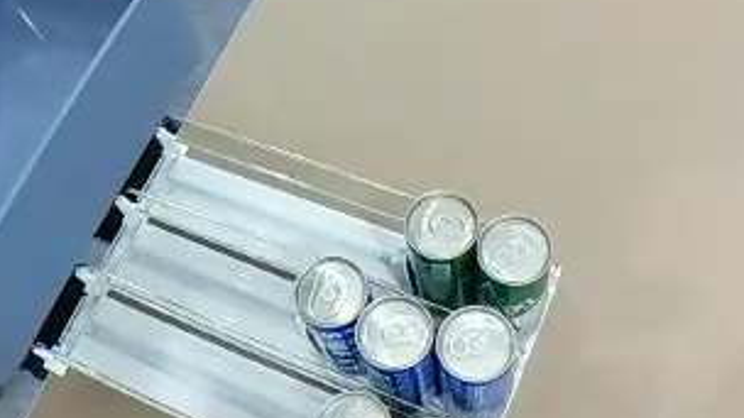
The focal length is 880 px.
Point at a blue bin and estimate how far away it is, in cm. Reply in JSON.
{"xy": [72, 30], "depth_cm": 62.1}
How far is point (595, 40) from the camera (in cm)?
79.1
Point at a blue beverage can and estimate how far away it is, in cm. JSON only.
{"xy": [397, 323], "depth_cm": 57.2}
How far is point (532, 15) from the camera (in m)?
0.812
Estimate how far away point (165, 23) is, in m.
0.554
